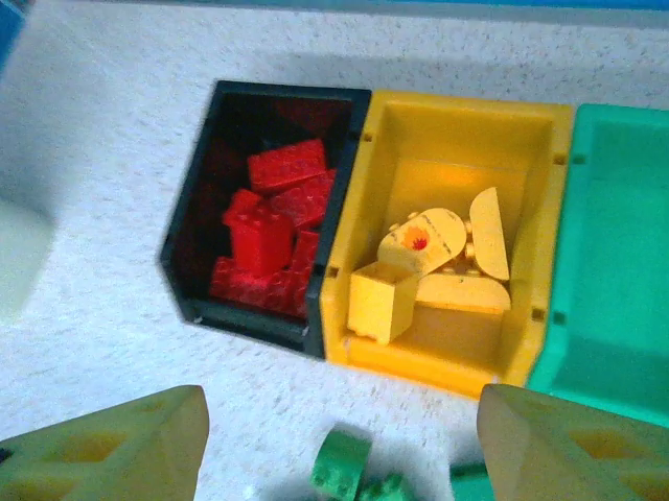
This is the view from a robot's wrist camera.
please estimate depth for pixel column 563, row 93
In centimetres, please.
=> 31.4 centimeters
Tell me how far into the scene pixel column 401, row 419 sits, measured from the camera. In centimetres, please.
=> 29.1 centimeters
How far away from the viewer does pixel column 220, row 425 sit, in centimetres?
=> 32.4 centimeters
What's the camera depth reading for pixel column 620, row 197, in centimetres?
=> 28.2 centimeters
